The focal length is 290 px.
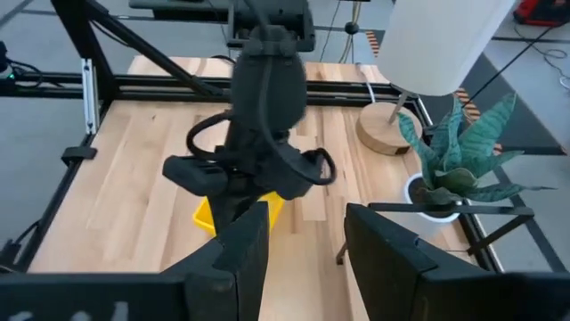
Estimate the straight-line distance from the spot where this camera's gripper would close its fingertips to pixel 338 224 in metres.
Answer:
0.43

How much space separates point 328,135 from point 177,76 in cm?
36.2

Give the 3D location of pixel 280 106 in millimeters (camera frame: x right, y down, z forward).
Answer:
(-2, -45, 236)

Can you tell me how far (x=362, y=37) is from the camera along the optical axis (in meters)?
2.52

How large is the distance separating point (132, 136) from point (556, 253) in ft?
6.32

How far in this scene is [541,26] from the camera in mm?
3077

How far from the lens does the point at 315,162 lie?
1.049 feet

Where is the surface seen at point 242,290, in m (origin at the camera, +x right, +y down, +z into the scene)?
(-0.009, 0.027, 0.062)

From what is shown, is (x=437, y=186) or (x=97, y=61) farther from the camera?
(x=97, y=61)

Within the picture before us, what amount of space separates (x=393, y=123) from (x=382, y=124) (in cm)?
2.6

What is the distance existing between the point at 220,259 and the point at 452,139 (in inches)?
16.73

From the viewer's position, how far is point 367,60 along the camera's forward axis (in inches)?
89.92

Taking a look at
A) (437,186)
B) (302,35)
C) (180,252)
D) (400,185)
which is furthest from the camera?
(400,185)

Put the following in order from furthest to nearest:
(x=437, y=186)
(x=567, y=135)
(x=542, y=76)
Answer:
(x=542, y=76) → (x=567, y=135) → (x=437, y=186)

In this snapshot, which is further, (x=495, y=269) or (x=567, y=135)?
(x=567, y=135)

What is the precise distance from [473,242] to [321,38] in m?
1.79

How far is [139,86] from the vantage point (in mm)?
702

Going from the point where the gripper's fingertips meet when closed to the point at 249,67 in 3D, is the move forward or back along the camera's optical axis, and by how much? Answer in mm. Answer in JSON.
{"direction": "forward", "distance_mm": 114}

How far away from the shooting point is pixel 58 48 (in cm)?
210.6

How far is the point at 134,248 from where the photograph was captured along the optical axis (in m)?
0.47

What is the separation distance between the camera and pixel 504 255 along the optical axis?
139.6 cm

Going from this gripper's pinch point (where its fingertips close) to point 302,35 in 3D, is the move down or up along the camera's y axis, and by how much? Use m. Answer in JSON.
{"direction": "up", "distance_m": 0.142}

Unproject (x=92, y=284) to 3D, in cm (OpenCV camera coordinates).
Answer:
(-2.3, 1.5, 3.4)

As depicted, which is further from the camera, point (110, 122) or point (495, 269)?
point (110, 122)

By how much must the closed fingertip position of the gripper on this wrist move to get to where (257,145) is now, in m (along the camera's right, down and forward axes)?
(-0.034, -0.034, 0.167)

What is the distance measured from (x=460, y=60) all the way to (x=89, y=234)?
0.66 meters

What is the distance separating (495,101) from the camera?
215.0 centimetres
